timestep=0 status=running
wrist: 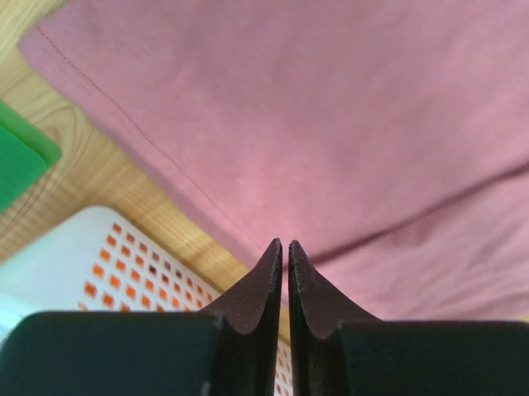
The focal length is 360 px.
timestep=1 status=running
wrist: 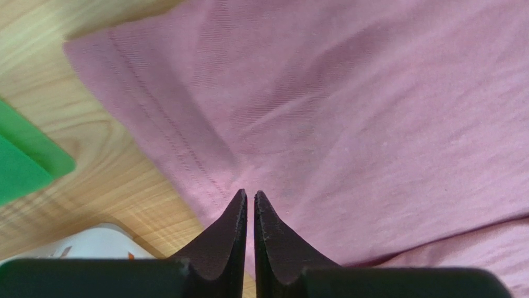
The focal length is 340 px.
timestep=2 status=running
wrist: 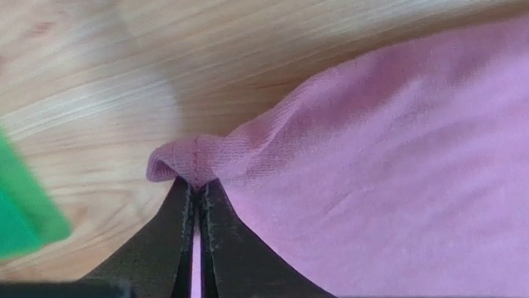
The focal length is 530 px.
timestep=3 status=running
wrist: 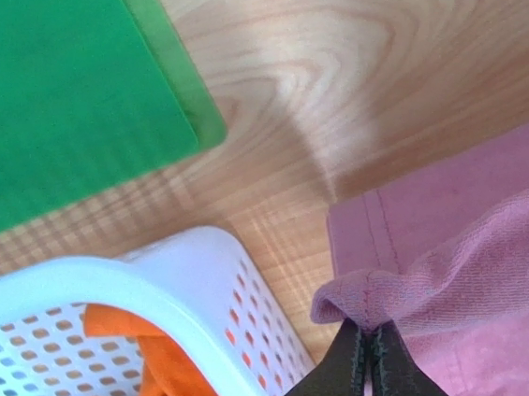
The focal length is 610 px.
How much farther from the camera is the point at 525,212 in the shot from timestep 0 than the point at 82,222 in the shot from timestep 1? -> 4.7cm
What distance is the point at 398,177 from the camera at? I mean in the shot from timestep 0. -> 21.8cm
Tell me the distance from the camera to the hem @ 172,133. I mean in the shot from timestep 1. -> 14.6cm
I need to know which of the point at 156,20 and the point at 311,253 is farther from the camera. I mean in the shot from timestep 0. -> the point at 311,253
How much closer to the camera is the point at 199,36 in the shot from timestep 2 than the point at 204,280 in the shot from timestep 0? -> 13.6cm
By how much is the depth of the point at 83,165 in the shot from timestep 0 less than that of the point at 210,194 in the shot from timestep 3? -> 4.3cm
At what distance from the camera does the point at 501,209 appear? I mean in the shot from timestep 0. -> 22.8cm
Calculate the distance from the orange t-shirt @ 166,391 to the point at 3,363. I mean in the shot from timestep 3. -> 12.9cm
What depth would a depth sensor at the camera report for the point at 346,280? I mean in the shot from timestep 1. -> 3.2cm
